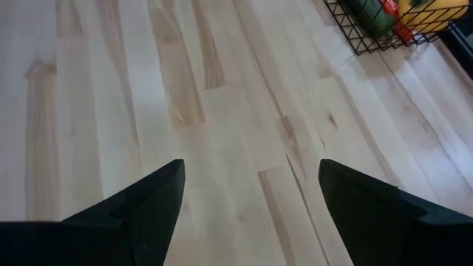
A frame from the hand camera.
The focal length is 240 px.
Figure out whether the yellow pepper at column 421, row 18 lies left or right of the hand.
For the yellow pepper at column 421, row 18, it's right.
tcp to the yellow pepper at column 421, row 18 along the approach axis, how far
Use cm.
I'd say 31.2 centimeters.
